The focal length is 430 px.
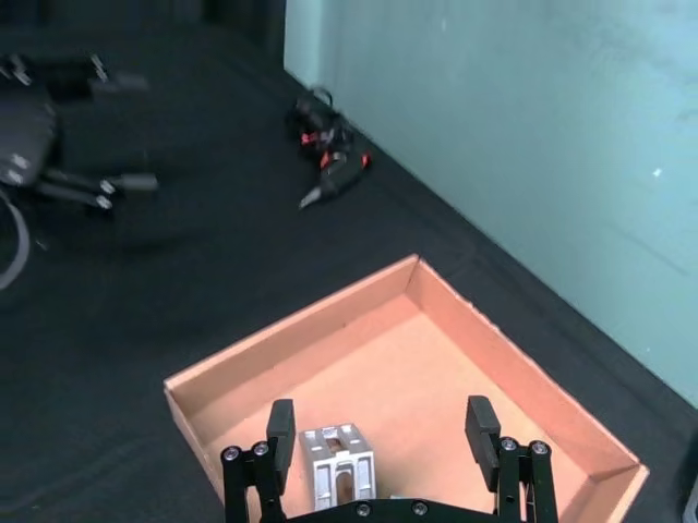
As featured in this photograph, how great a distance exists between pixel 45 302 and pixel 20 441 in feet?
0.310

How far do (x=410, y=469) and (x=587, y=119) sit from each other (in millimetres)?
535

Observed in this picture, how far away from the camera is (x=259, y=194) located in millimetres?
410

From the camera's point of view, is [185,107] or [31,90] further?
[185,107]

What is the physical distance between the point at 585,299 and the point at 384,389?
51.2cm

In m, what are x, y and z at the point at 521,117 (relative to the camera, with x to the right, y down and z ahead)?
(0.265, -0.222, 0.651)

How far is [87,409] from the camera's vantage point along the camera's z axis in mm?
246

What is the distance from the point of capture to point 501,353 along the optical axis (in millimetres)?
305

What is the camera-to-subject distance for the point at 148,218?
0.358m

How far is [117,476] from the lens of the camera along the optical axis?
0.226 metres

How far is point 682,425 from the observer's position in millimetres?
327

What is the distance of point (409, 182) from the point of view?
475mm

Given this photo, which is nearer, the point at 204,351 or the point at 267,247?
the point at 204,351

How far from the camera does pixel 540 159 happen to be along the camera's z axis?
652 mm

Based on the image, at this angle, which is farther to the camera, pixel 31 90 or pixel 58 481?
pixel 31 90

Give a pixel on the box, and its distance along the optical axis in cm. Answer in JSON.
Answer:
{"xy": [273, 348], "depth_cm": 27.4}

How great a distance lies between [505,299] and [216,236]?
257 millimetres

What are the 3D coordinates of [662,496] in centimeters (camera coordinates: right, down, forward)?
(21.1, 15.7, 28.6)
